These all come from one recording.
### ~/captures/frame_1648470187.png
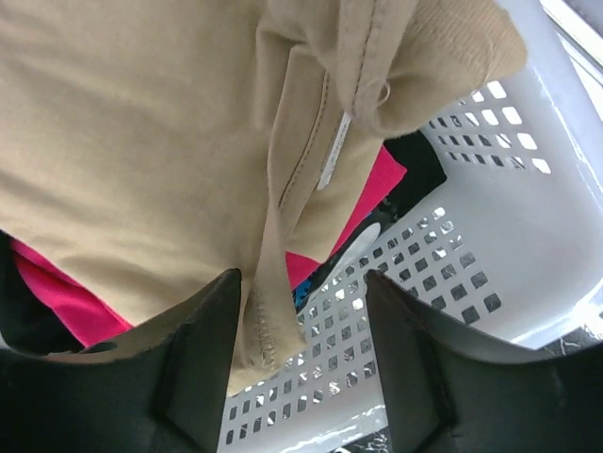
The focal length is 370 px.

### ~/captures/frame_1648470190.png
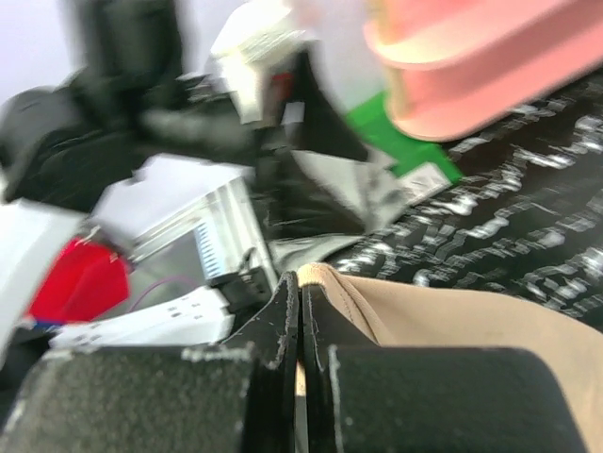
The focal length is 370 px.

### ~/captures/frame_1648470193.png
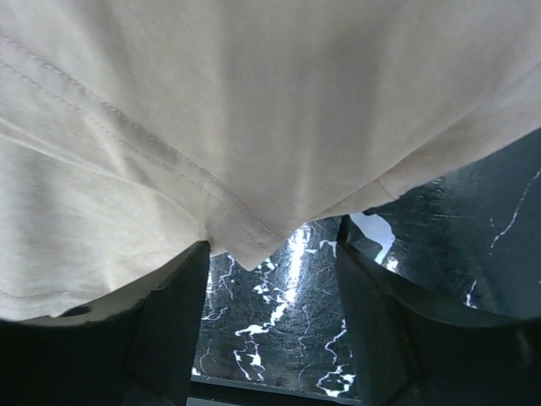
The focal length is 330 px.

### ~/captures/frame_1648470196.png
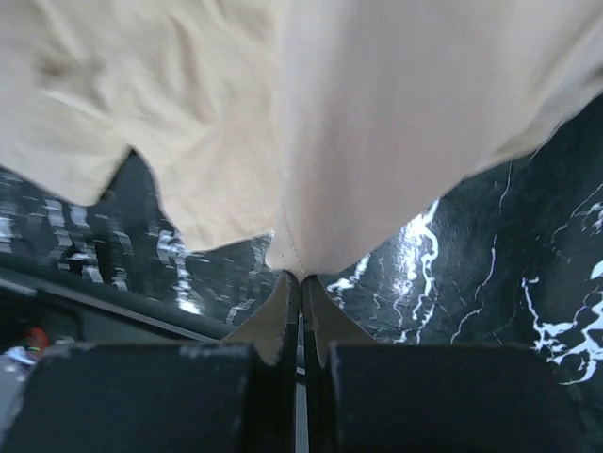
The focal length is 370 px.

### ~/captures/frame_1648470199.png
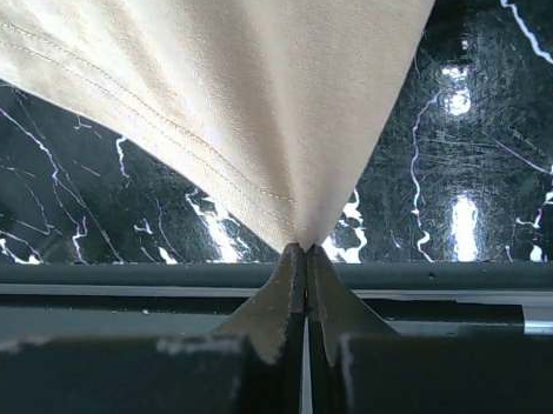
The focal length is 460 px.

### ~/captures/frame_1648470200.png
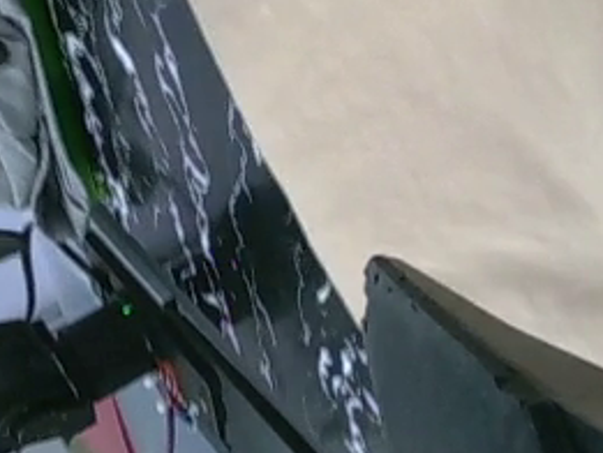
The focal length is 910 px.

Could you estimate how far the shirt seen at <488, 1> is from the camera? The shirt seen at <488, 1> lies at roughly 22.5 centimetres from the camera.
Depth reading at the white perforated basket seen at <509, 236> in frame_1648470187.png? Relative to the camera, the white perforated basket seen at <509, 236> in frame_1648470187.png sits at a depth of 15.1 centimetres.
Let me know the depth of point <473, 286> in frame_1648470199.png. Relative to the camera, point <473, 286> in frame_1648470199.png sits at a depth of 23.3 centimetres.
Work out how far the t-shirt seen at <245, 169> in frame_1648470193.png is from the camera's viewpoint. Seen from the camera, the t-shirt seen at <245, 169> in frame_1648470193.png lies at a depth of 12.8 centimetres.
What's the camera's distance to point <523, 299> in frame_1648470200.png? Point <523, 299> in frame_1648470200.png lies at roughly 25.3 centimetres from the camera.
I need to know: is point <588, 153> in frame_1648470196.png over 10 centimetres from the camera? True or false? true
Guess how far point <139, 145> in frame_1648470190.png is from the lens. From where the picture was taken, point <139, 145> in frame_1648470190.png is about 27.1 centimetres away.
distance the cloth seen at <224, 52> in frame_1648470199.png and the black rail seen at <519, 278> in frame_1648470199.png The distance of the cloth seen at <224, 52> in frame_1648470199.png from the black rail seen at <519, 278> in frame_1648470199.png is about 17.6 centimetres.
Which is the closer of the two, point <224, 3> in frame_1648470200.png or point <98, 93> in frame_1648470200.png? Of point <224, 3> in frame_1648470200.png and point <98, 93> in frame_1648470200.png, nearest the camera position is point <224, 3> in frame_1648470200.png.
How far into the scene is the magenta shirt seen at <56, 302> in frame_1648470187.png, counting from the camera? The magenta shirt seen at <56, 302> in frame_1648470187.png lies at roughly 17.0 centimetres from the camera.
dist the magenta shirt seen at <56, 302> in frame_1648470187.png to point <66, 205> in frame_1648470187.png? The actual distance between the magenta shirt seen at <56, 302> in frame_1648470187.png and point <66, 205> in frame_1648470187.png is close to 5.7 centimetres.
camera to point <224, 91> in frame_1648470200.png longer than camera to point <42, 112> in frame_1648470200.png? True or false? false
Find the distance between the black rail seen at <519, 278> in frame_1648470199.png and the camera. Along the camera's viewing axis, the black rail seen at <519, 278> in frame_1648470199.png is 22.1 centimetres out.
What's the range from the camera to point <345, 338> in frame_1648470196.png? The camera sees point <345, 338> in frame_1648470196.png at a depth of 8.0 centimetres.
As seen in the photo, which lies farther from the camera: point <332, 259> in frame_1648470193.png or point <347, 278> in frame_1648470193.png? From the camera's viewpoint, the farther of point <332, 259> in frame_1648470193.png and point <347, 278> in frame_1648470193.png is point <332, 259> in frame_1648470193.png.
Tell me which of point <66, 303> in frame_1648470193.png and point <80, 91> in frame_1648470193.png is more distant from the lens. For point <66, 303> in frame_1648470193.png versus point <80, 91> in frame_1648470193.png, the deeper object is point <66, 303> in frame_1648470193.png.
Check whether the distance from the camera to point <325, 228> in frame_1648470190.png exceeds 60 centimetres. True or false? false
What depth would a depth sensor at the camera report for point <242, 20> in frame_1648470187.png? The range from the camera to point <242, 20> in frame_1648470187.png is 12.5 centimetres.
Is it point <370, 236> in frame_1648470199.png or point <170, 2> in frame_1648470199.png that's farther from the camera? Of point <370, 236> in frame_1648470199.png and point <170, 2> in frame_1648470199.png, the more remote from the camera is point <370, 236> in frame_1648470199.png.
